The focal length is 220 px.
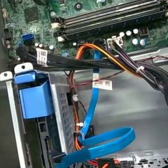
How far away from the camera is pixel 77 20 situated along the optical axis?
32.0 centimetres

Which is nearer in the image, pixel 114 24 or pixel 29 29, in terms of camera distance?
pixel 114 24

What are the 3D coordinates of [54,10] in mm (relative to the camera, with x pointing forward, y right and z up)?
(333, -44, 109)

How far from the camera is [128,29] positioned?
0.31 m

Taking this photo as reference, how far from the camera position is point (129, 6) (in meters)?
0.31

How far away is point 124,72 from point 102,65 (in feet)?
0.24

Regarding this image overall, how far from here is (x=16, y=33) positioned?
1.115 ft

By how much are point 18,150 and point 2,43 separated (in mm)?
191

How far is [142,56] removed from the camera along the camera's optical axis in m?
0.32

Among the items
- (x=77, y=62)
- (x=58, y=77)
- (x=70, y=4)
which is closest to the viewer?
(x=58, y=77)

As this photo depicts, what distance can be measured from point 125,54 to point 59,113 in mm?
117

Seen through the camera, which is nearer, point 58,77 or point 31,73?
point 31,73

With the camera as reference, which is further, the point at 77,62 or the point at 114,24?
the point at 114,24

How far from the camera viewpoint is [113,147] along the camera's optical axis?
18.2cm

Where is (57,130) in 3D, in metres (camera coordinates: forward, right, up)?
(0.203, -0.024, -0.043)

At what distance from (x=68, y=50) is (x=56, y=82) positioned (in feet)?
0.39

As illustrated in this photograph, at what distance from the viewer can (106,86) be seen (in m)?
0.28

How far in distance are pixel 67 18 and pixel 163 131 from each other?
209mm

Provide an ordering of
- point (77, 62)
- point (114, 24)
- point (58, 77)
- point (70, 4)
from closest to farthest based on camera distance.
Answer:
1. point (58, 77)
2. point (77, 62)
3. point (114, 24)
4. point (70, 4)

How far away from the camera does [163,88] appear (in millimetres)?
242

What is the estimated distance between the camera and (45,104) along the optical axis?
0.614ft

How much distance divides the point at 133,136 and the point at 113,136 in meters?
0.03

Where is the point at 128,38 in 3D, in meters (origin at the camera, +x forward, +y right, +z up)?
(0.317, 0.059, 0.062)
